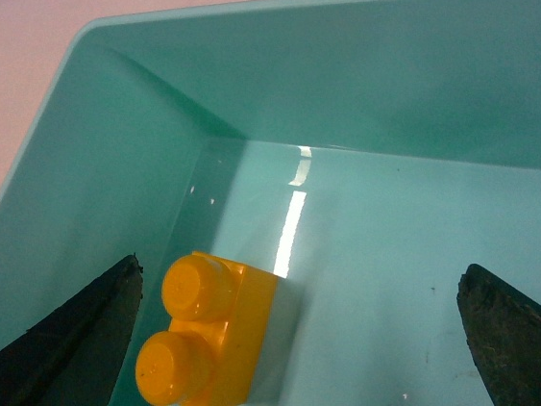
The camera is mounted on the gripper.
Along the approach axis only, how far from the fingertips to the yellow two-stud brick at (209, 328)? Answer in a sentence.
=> Measured along the approach axis, the fingertips are short of the yellow two-stud brick at (209, 328) by 0.034 m.
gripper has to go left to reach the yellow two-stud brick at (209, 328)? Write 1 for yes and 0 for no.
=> 1
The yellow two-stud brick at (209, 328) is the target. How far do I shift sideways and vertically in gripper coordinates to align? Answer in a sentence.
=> The sideways and vertical offset from the gripper's axis to the yellow two-stud brick at (209, 328) is 0.032 m to the left and 0.062 m down.
